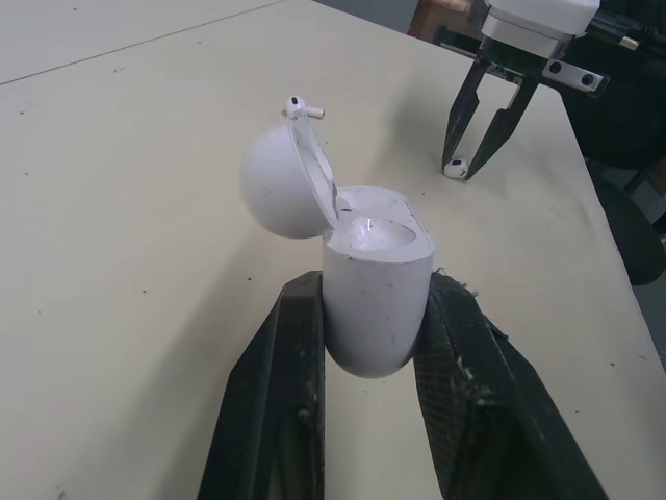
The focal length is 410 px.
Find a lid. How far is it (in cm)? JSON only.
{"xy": [287, 186], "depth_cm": 7.5}
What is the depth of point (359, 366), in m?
0.08
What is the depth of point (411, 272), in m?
0.07
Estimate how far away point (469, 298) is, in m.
0.07
